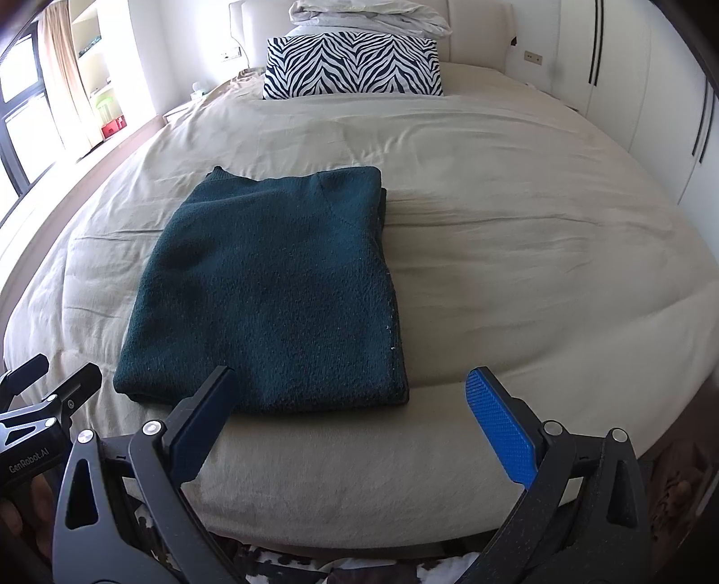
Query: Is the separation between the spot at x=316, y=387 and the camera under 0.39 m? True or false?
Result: True.
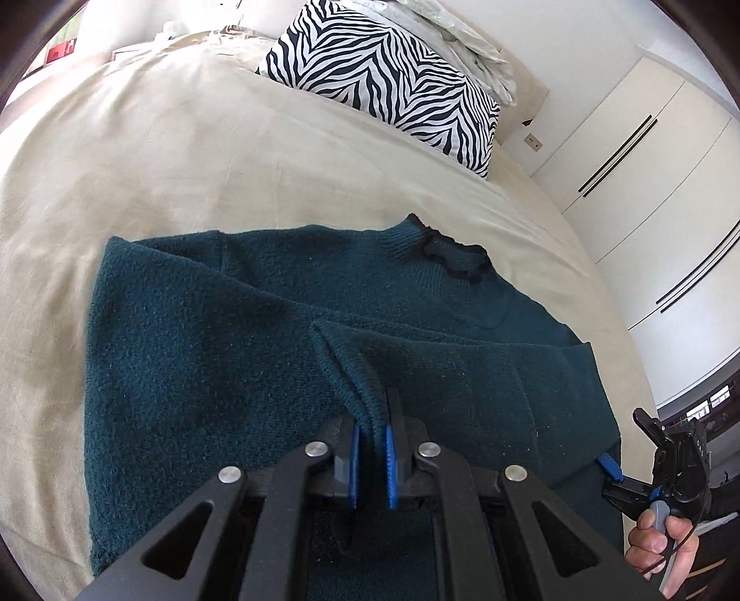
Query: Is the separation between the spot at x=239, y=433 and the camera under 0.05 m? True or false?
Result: False.
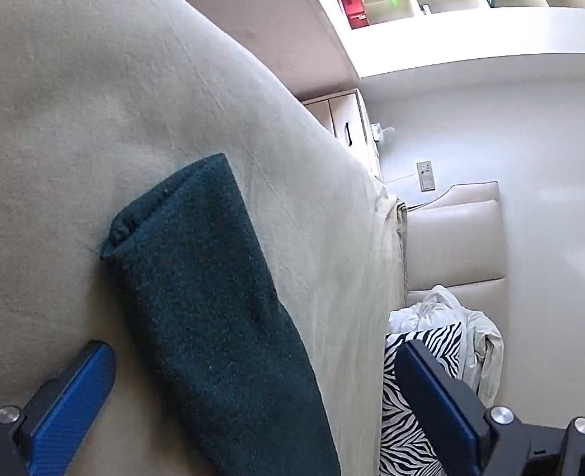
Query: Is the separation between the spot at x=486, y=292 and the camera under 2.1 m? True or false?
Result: True.
